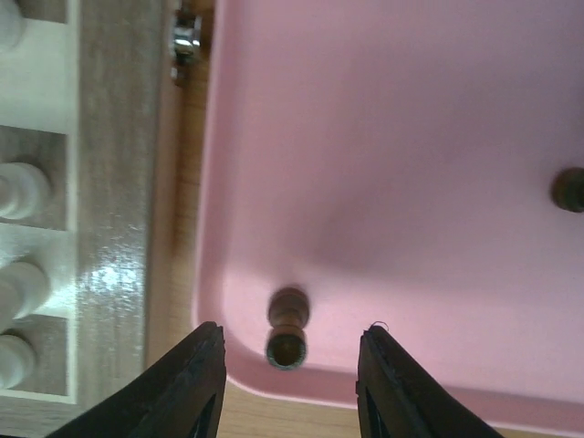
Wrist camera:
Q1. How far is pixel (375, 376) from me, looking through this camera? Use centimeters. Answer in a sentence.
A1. The depth of pixel (375, 376) is 8.0 cm.

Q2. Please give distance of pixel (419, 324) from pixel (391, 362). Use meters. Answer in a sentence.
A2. A straight line from pixel (419, 324) to pixel (391, 362) would be 0.080 m long.

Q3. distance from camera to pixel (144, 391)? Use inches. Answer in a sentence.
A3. Pixel (144, 391) lies at roughly 2.2 in from the camera.

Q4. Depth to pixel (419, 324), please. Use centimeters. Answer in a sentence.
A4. The distance from the camera to pixel (419, 324) is 14.2 cm.

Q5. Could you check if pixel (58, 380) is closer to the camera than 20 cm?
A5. Yes

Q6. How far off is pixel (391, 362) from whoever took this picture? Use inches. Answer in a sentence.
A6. The estimated depth of pixel (391, 362) from the camera is 2.7 in.

